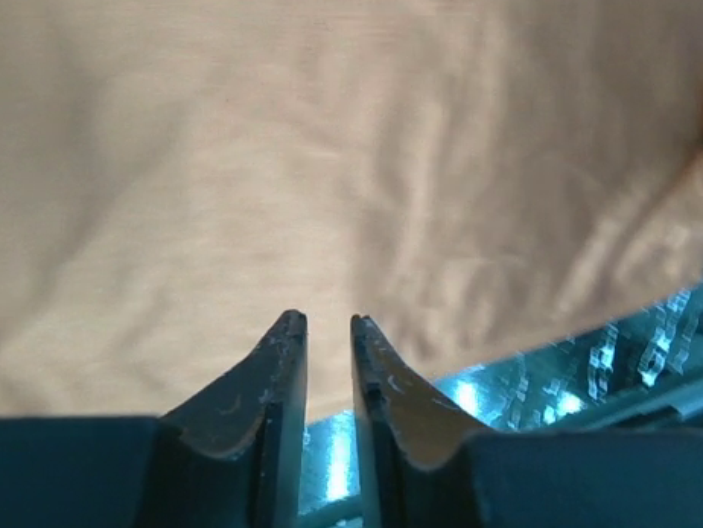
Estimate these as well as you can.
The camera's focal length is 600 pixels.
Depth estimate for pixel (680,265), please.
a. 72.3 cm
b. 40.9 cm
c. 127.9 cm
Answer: b.
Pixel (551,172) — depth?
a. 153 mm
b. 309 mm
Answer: b.
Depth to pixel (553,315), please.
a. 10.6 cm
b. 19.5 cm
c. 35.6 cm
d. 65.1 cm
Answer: c.
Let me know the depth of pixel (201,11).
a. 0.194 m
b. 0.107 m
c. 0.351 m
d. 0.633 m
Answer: a.
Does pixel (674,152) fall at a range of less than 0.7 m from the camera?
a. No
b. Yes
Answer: b.
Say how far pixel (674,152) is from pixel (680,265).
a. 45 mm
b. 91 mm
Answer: b.
